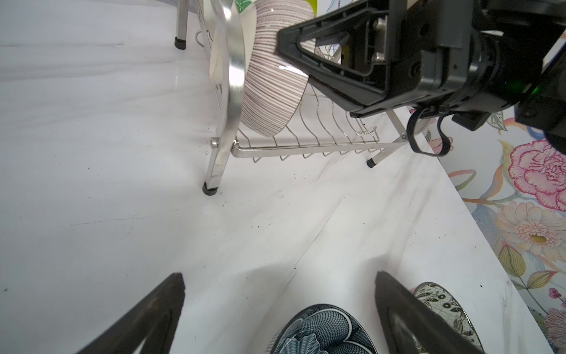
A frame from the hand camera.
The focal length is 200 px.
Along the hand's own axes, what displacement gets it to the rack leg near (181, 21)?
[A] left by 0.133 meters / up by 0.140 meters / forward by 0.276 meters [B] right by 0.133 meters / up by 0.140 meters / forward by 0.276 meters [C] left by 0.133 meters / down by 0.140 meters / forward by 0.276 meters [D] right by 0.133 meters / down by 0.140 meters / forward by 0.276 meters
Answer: [A] left by 0.133 meters / up by 0.140 meters / forward by 0.276 meters
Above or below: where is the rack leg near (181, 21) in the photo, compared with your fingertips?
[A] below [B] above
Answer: [B] above
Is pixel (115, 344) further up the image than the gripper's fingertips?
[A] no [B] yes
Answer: [A] no
